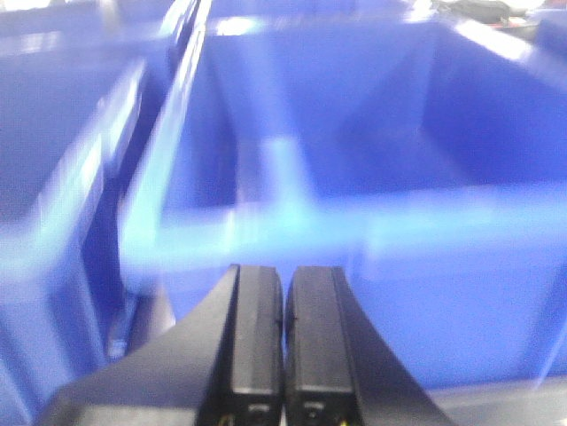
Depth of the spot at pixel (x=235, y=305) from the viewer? Around 10.1 cm.
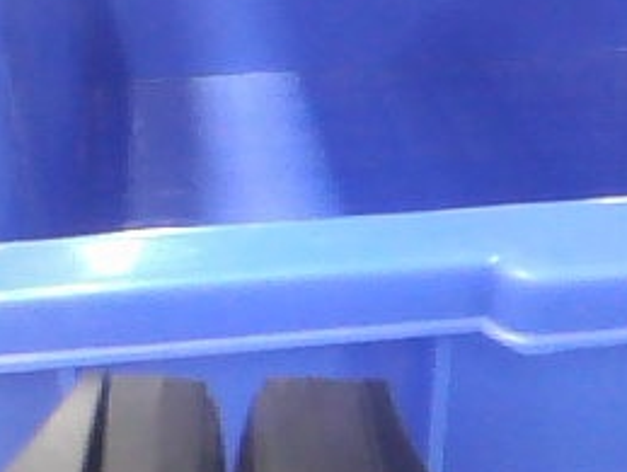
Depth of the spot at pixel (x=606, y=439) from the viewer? Around 23.8 cm.
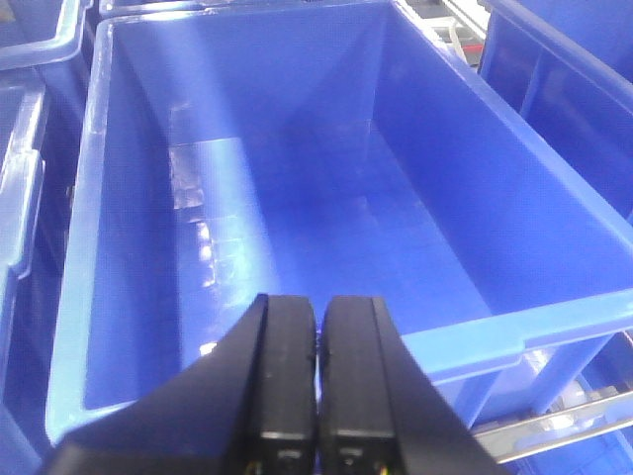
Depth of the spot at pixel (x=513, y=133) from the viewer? Around 38.9 cm.
